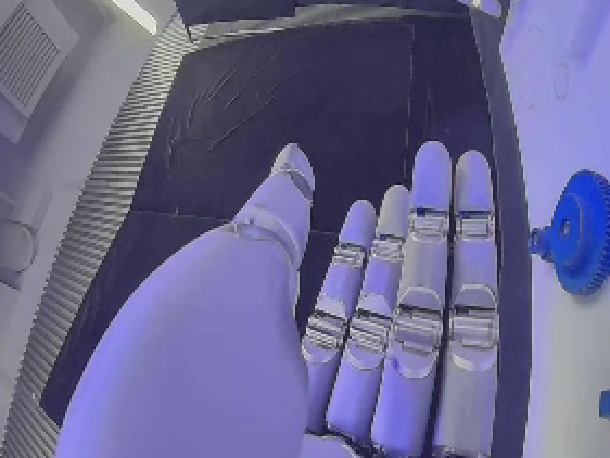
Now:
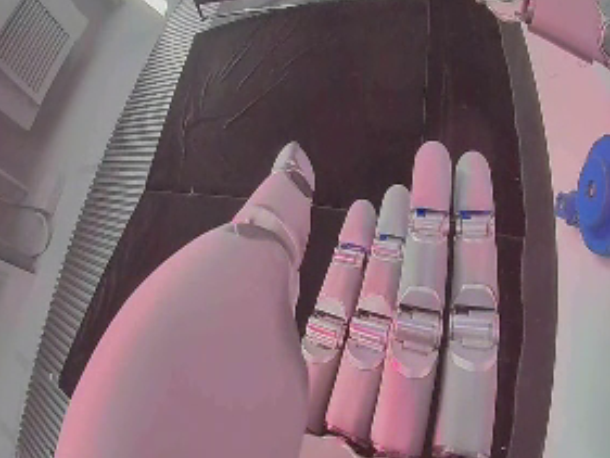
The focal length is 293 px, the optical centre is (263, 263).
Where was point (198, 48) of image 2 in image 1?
[186, 69]
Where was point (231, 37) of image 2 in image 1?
[218, 59]
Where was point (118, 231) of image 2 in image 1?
[102, 249]
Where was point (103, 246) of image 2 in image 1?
[86, 264]
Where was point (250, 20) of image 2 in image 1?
[238, 43]
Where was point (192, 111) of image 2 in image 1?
[178, 132]
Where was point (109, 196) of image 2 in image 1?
[94, 213]
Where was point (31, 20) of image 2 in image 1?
[22, 33]
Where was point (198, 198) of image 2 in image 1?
[183, 219]
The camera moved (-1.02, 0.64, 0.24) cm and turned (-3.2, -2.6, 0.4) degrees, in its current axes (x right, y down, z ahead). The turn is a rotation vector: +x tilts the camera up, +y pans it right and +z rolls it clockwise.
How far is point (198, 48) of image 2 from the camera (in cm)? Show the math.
In image 1: (186, 69)
Lens distortion: too large to triangulate
Estimated depth ≈ 130.7 cm
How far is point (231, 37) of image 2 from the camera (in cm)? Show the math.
In image 1: (218, 59)
Lens distortion: too large to triangulate
Estimated depth ≈ 121.6 cm
